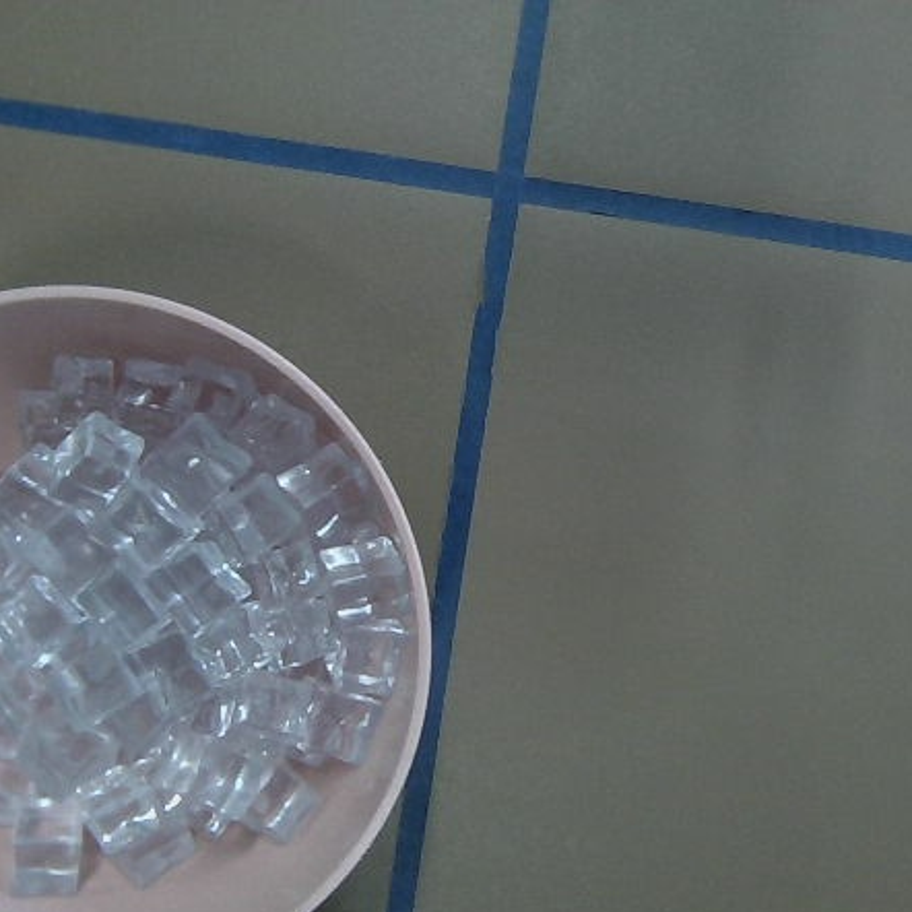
true width of the ice seen at (50, 834) (mm) = 22
distance camera to the ice seen at (50, 834) (mm) = 312
